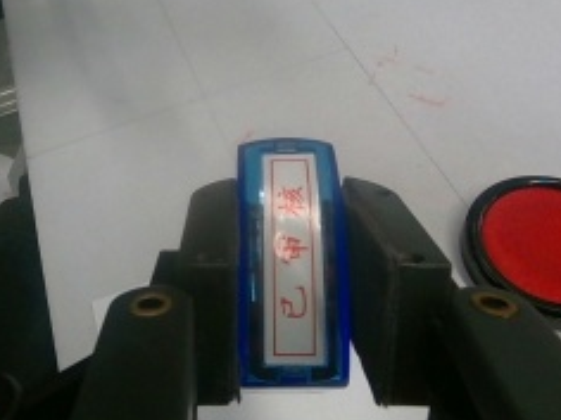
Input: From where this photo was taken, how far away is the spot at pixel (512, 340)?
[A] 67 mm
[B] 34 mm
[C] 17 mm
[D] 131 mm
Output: A
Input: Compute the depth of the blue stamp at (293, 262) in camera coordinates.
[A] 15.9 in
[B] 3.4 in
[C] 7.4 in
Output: B
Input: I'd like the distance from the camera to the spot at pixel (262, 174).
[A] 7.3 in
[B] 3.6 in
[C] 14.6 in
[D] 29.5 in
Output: B
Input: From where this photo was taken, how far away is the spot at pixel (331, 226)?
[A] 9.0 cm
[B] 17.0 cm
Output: A
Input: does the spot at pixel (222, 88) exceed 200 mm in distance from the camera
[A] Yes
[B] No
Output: A
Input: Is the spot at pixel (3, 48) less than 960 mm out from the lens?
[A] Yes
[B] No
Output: B
